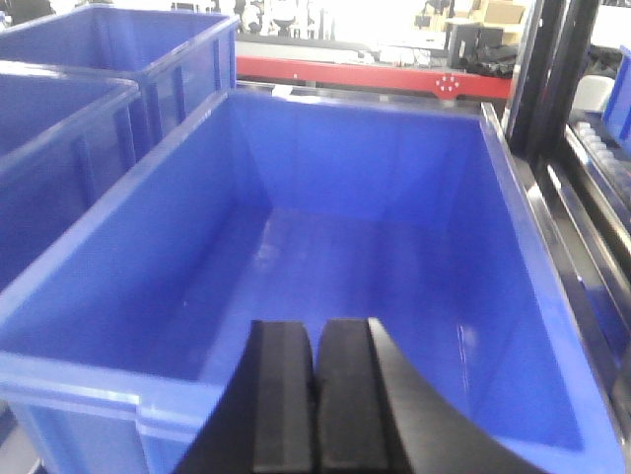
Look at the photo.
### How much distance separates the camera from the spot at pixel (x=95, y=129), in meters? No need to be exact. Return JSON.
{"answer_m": 0.58}

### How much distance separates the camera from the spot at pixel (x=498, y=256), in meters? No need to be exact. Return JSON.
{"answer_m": 0.43}

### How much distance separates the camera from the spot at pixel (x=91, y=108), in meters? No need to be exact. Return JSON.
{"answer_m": 0.58}

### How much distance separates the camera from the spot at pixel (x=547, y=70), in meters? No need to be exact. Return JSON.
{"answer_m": 0.90}

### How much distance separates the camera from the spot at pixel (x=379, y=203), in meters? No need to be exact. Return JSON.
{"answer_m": 0.68}

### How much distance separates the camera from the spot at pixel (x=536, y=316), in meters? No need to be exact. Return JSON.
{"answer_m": 0.33}

